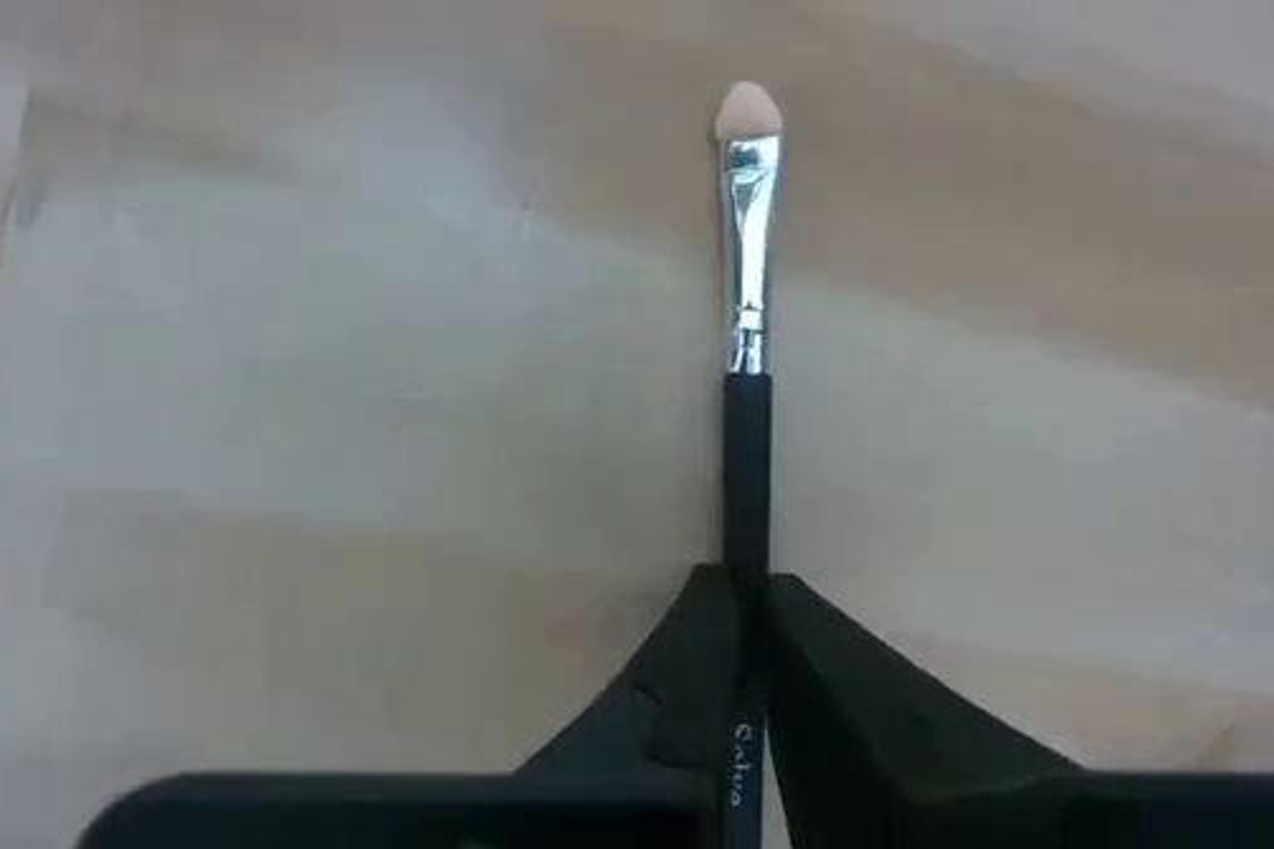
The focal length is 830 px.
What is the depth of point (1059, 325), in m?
0.117
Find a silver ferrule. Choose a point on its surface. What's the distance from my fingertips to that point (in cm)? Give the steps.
Where the fingertips would meet: at (746, 600), depth ~ 10.9 cm
Silver ferrule: at (748, 153), depth ~ 10.5 cm
Forward = object depth - fingertip depth = 10.5 - 10.9 = -0.4 cm
Right of the fingertips ~ 0.0 cm
Down from the fingertips ~ -5.8 cm
Distance = sqrt(forward**2 + right**2 + down**2) = sqrt((-0.4)**2 + 0.0**2 + (-5.8)**2) = 5.8 cm
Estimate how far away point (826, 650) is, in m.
0.081
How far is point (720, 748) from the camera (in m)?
0.062
